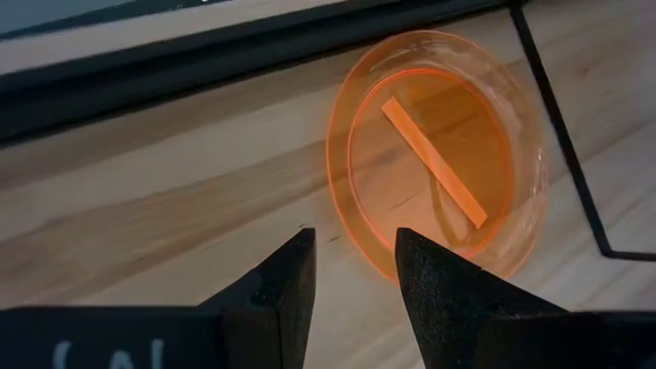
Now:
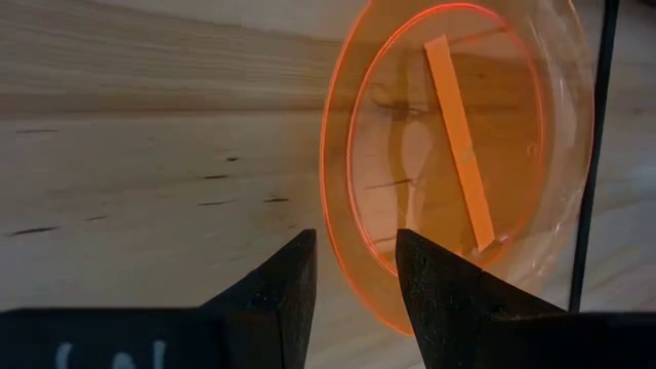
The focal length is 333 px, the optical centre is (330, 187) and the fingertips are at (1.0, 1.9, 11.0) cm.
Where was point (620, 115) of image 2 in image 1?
[568, 79]
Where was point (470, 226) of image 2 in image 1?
[464, 214]
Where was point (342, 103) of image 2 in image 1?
[341, 172]
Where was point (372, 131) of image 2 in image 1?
[369, 180]
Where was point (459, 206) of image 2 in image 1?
[450, 203]
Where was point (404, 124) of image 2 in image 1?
[390, 166]
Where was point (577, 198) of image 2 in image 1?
[541, 164]
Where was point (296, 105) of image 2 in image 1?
[314, 185]
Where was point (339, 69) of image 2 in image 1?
[329, 154]
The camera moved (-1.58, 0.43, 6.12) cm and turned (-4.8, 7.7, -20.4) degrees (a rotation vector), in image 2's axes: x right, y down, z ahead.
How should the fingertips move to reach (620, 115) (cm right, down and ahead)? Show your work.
Same point in image 1: (568, 79)
Lens distortion: small
With the camera's turn undone = (568, 79) rotated by (4.8, -7.7, 20.4) degrees = (535, 136)
Parallax in x = 535 - 620 = -85 px
Pixels from centre = 535 - 330 = 205 px
Depth = (focal length * move right - pixels from centre * move ahead) / parallax = (333 * (-1.58) - 205 * 6.12) / (-85) = (-526.14 - 1254.6) / (-85) = -1780.74 / (-85) = 20.9 cm
Right of the camera ~ 18.5 cm
Down from the camera ~ -4.6 cm
From the fingertips = (right, down, depth) - fingertips = (18.5, -4.6, 20.9) - (1.0, 1.9, 11.0) = (17.5, -6.5, 9.9) cm
Between the fingers? no
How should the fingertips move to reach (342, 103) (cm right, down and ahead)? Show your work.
Same point in image 1: (341, 172)
Lens distortion: small
With the camera's turn undone = (341, 172) rotated by (4.8, -7.7, 20.4) degrees = (307, 141)
Parallax in y = 141 - 103 = 38 px
Pixels from centre = 141 - 187 = -46 px
Depth = (focal length * move down - pixels from centre * move ahead) / parallax = (333 * 0.43 - (-46) * 6.12) / 38 = (143.19 - (-281.52)) / 38 = 424.71 / 38 = 11.2 cm
Right of the camera = (x - centre x) * depth / focal length = (342 - 330) * 11.2 / 333 = 0.4 cm
Down from the camera = (y - centre y) * depth / focal length = (103 - 187) * 11.2 / 333 = -2.8 cm
From the fingertips = (right, down, depth) - fingertips = (0.4, -2.8, 11.2) - (1.0, 1.9, 11.0) = (-0.6, -4.7, 0.2) cm
Between the fingers? no
